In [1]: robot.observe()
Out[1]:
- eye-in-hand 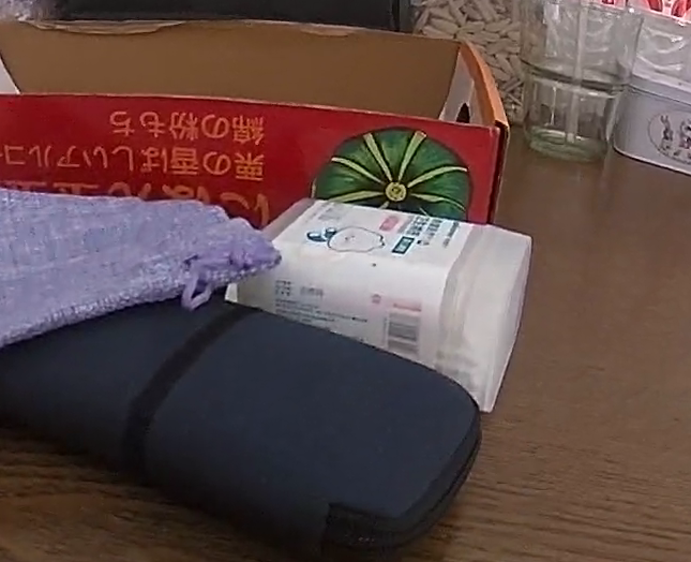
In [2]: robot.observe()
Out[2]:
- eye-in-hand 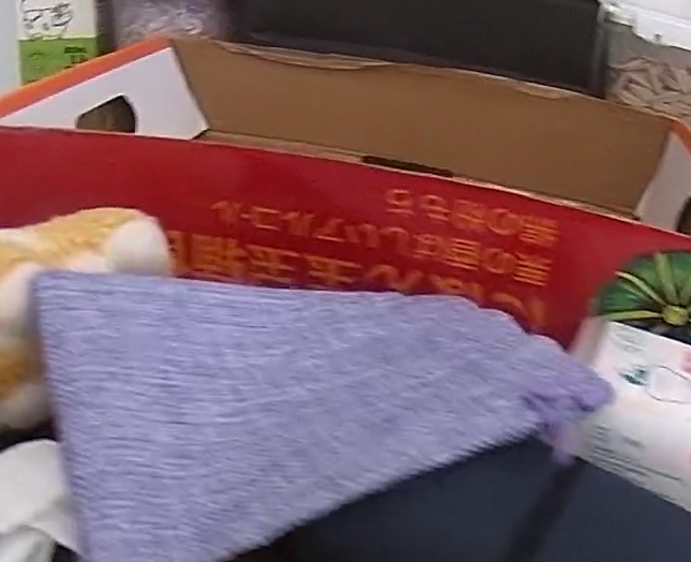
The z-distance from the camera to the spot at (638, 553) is 0.17 m.
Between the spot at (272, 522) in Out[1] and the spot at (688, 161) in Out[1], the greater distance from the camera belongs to the spot at (688, 161) in Out[1].
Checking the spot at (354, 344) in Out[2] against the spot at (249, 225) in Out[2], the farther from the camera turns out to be the spot at (249, 225) in Out[2].
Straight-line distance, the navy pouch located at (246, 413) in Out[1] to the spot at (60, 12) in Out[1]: 0.57 m.
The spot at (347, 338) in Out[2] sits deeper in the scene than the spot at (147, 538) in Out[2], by 0.07 m.
